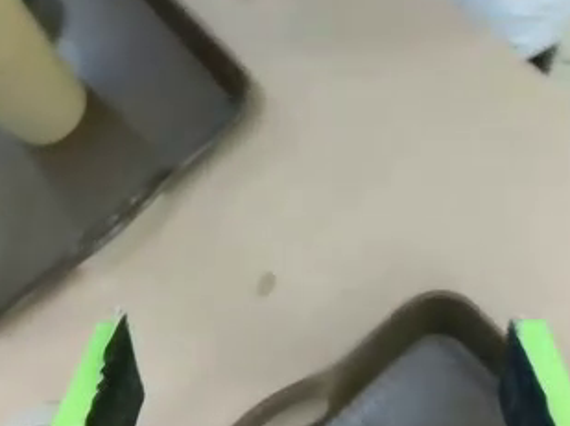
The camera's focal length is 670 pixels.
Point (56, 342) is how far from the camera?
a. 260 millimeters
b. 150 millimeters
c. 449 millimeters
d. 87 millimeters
c.

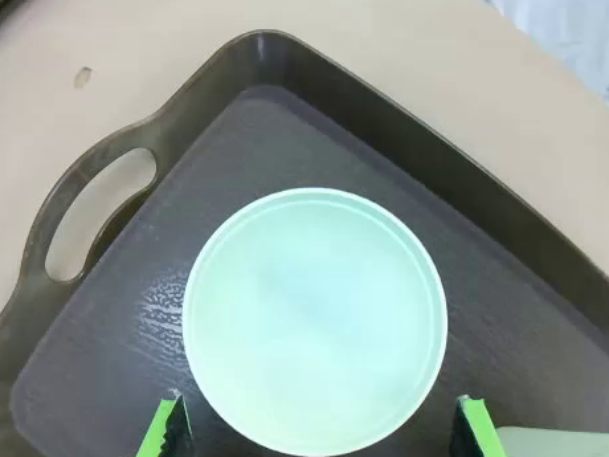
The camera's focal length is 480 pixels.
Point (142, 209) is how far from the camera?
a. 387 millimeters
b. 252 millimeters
b.

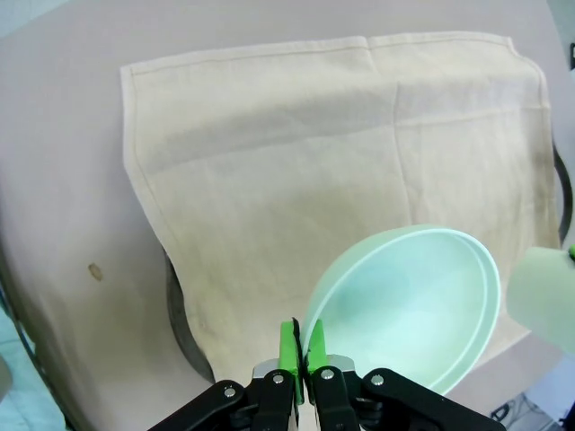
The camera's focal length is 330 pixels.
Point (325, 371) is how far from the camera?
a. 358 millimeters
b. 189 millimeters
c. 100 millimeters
c.

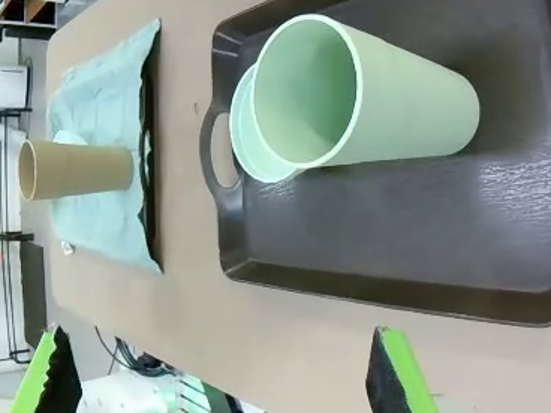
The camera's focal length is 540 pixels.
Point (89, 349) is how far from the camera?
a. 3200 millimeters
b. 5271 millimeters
a.

